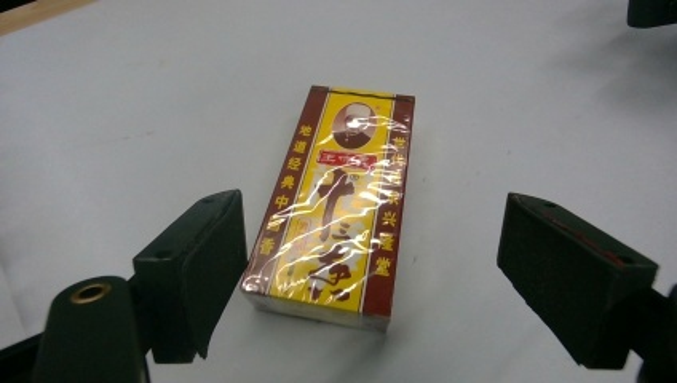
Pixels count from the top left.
[request] Estimate how far from the lens point (x=642, y=246) is.
A) 33.2 centimeters B) 16.1 centimeters
[reply] B
[request] Please compute the straight-line distance between point (x=506, y=243) and point (x=222, y=236).
A) 7.1 centimeters B) 16.7 centimeters C) 25.5 centimeters D) 10.9 centimeters
[reply] A
[request] For point (x=435, y=187) and point (x=506, y=243), how much farther from the camera is the first?
A) 18.6 centimeters B) 9.4 centimeters
[reply] B
[request] Which of the two, point (x=452, y=326) or point (x=529, y=278), is further from the camera?
A) point (x=529, y=278) B) point (x=452, y=326)
[reply] B
[request] depth from camera for point (x=222, y=236)
A) 8.1 centimeters B) 4.0 centimeters
[reply] A
[request] what depth is point (x=344, y=126) at
A) 17.7 centimeters B) 8.3 centimeters
[reply] A
